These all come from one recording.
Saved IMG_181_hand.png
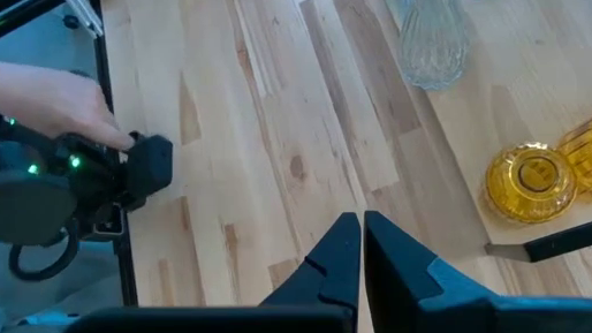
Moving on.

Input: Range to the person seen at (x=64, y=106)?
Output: The person seen at (x=64, y=106) sits 37.6 centimeters from the camera.
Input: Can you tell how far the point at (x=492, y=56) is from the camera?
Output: Measured from the camera, the point at (x=492, y=56) is 35.7 centimeters away.
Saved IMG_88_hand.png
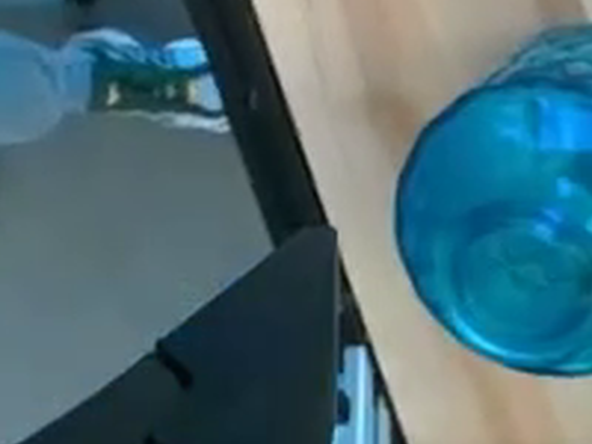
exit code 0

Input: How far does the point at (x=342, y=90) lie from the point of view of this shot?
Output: Seen from the camera, the point at (x=342, y=90) lies at a depth of 28.7 centimeters.
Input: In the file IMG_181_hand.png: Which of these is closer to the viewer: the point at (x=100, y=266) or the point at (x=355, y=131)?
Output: Of the point at (x=100, y=266) and the point at (x=355, y=131), the one in front from the camera's view is the point at (x=355, y=131).
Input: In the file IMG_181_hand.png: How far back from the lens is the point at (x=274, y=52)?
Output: The point at (x=274, y=52) appears at a camera distance of 50.3 centimeters.
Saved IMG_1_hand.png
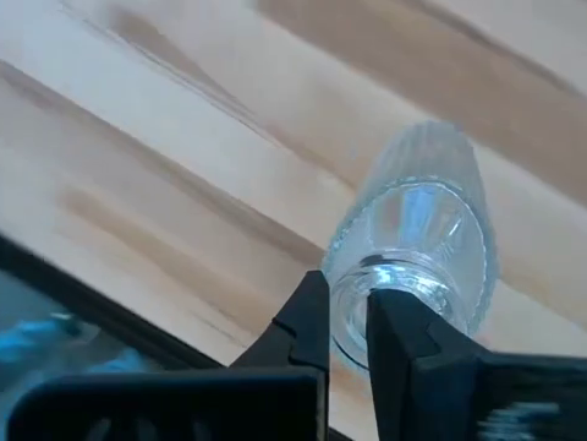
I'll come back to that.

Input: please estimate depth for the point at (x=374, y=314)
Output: The depth at the point at (x=374, y=314) is 8.5 centimeters.
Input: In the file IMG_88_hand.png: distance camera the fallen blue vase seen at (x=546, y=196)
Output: The range from the camera to the fallen blue vase seen at (x=546, y=196) is 16.8 centimeters.
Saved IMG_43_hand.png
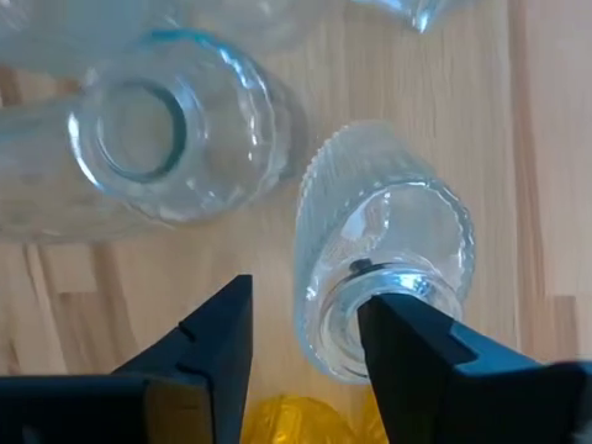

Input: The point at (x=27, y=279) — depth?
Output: The range from the camera to the point at (x=27, y=279) is 28.0 centimeters.
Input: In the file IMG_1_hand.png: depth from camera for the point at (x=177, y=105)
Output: The point at (x=177, y=105) is at a depth of 21.4 centimeters.
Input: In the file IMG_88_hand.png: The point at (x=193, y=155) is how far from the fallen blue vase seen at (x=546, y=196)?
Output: The direct distance between the fallen blue vase seen at (x=546, y=196) and the point at (x=193, y=155) works out to 113.9 centimeters.
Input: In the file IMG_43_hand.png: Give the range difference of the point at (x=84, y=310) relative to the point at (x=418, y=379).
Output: The point at (x=84, y=310) is more remote from the camera than the point at (x=418, y=379) by 20.6 centimeters.
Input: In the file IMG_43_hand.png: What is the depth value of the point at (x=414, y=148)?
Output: From where the picture was taken, the point at (x=414, y=148) is about 21.3 centimeters away.
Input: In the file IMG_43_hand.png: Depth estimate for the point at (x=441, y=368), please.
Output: The depth of the point at (x=441, y=368) is 6.4 centimeters.
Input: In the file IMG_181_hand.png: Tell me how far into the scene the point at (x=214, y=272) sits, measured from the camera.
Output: The point at (x=214, y=272) is at a depth of 46.1 centimeters.
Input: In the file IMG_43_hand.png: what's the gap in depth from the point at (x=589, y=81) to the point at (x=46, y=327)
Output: The point at (x=46, y=327) sits deeper in the scene than the point at (x=589, y=81), by 8.6 centimeters.
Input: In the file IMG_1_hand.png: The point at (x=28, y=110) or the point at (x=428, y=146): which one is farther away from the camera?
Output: Of the point at (x=28, y=110) and the point at (x=428, y=146), the one sitting further away is the point at (x=28, y=110).
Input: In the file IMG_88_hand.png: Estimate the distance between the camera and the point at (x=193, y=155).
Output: Judging by eye, the point at (x=193, y=155) is 129.0 centimeters from the camera.
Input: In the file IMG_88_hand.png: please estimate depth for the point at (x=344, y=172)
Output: The point at (x=344, y=172) appears at a camera distance of 29.5 centimeters.
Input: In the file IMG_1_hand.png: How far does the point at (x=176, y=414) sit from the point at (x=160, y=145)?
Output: The point at (x=160, y=145) and the point at (x=176, y=414) sit about 20.3 centimeters from each other.
